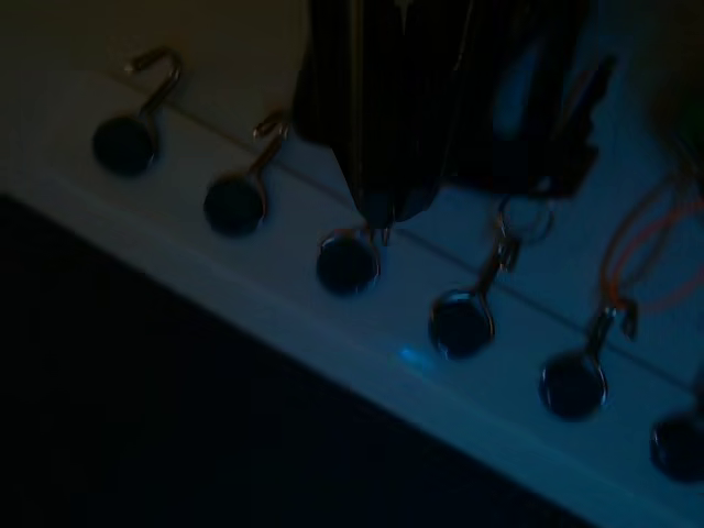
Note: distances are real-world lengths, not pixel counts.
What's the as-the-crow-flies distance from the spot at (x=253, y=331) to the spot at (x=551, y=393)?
The distance is about 0.103 m.
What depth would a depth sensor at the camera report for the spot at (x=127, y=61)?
It's about 0.138 m away.
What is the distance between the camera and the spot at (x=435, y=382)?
Depth: 0.148 m.
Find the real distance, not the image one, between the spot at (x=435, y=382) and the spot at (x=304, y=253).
About 0.062 m, straight-line.
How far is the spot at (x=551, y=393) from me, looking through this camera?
The spot at (x=551, y=393) sits about 0.144 m away.
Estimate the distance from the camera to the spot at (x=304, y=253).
0.144 m.
